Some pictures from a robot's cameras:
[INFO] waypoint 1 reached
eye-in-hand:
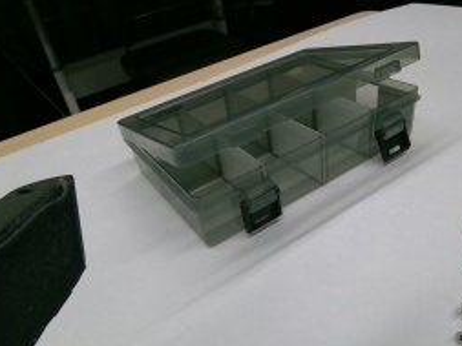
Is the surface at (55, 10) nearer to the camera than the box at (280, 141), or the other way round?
The box at (280, 141).
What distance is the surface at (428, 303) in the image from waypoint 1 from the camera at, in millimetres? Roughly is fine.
190 mm.
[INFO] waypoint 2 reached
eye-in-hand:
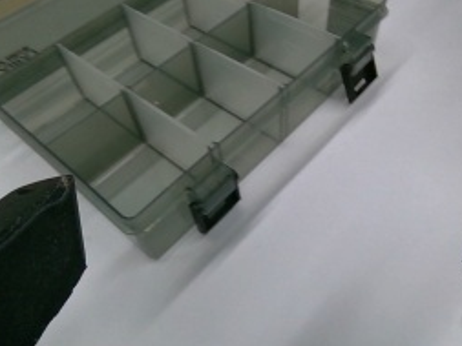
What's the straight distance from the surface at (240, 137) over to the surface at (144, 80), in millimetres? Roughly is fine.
64 mm.
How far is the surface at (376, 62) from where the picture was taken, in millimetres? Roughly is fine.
259 mm.
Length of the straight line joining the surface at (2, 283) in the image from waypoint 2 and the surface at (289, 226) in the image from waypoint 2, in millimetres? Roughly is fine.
145 mm.
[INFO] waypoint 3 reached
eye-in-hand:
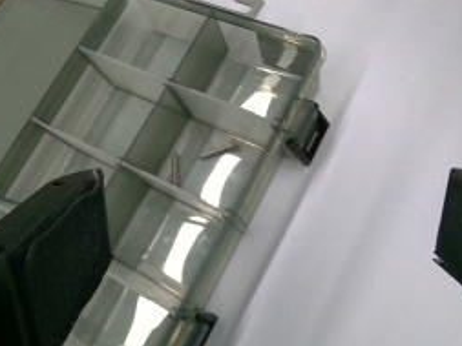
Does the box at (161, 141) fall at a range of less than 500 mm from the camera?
Yes.
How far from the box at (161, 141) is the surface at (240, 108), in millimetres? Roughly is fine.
56 mm.
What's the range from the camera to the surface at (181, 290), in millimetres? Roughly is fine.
212 mm.
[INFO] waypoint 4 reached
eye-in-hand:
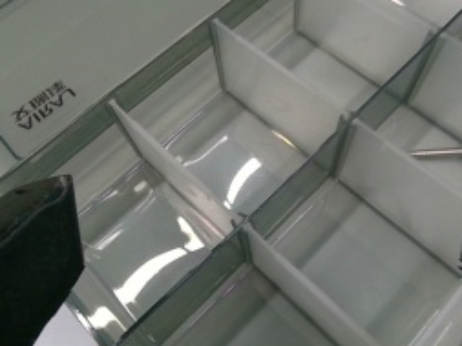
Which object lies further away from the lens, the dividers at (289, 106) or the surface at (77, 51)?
The surface at (77, 51).
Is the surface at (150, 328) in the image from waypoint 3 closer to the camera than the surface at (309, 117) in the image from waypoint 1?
Yes.
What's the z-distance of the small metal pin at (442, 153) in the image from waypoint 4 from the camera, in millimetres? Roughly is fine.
157 mm.
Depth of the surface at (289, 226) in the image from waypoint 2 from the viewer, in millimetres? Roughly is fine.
194 mm.
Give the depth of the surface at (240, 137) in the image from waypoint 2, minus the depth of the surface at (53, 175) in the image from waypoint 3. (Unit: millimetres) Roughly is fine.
-68 mm.
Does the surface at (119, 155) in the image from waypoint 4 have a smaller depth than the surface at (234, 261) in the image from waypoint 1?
Yes.
